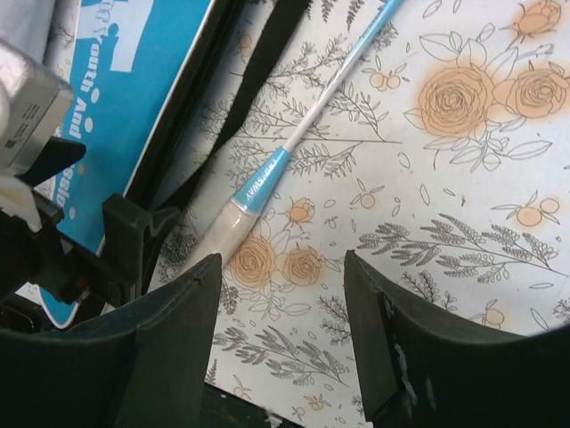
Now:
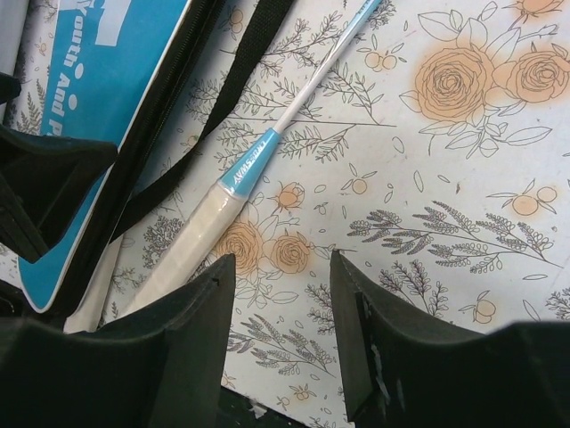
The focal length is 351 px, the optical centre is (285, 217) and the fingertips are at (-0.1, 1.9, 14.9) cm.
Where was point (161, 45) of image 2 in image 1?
[174, 70]
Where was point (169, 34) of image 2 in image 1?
[182, 59]
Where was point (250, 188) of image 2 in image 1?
[262, 204]
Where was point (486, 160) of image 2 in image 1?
[490, 174]
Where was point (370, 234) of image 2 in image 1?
[379, 247]
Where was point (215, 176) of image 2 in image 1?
[228, 193]
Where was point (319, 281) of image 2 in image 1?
[330, 293]
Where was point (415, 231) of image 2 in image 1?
[423, 243]
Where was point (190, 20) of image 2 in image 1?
[202, 46]
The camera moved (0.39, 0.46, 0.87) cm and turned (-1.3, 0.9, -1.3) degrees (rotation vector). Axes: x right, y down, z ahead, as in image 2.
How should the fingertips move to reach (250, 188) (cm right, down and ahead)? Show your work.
In image 1: (262, 204)
Lens distortion: small
Corrected for the turn = (262, 204) rotated by (1.3, -0.9, 1.3) degrees = (257, 195)
Disparity in x = 257 - 250 = 7 px, too small to triangulate
Depth by eye ≈ 23.4 cm
Right of the camera = (x - centre x) * depth / focal length = (250 - 285) * 23.4 / 351 = -2.3 cm
Down from the camera = (y - centre y) * depth / focal length = (188 - 217) * 23.4 / 351 = -1.9 cm
Offset = (right, down, depth) - fingertips = (-2.3, -1.9, 23.4) - (-0.1, 1.9, 14.9) = (-2.2, -3.8, 8.5) cm
Would closing now pinch that exact spot? no
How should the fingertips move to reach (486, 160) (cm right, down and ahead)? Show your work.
In image 1: (490, 174)
Lens distortion: small
Corrected for the turn = (490, 174) rotated by (1.3, -0.9, 1.3) degrees = (484, 171)
Disparity in y = 171 - 160 = 11 px
Pixels from centre = 171 - 217 = -46 px
Depth = (focal length * move down - pixels from centre * move ahead) / disparity = (351 * 0.46 - (-46) * 0.87) / 11 = (161.46 - (-40.02)) / 11 = 201.48 / 11 = 18.3 cm
Right of the camera = (x - centre x) * depth / focal length = (486 - 285) * 18.3 / 351 = 10.5 cm
Down from the camera = (y - centre y) * depth / focal length = (160 - 217) * 18.3 / 351 = -3.0 cm
Offset = (right, down, depth) - fingertips = (10.5, -3.0, 18.3) - (-0.1, 1.9, 14.9) = (10.6, -4.9, 3.4) cm
Would closing now pinch that exact spot? no
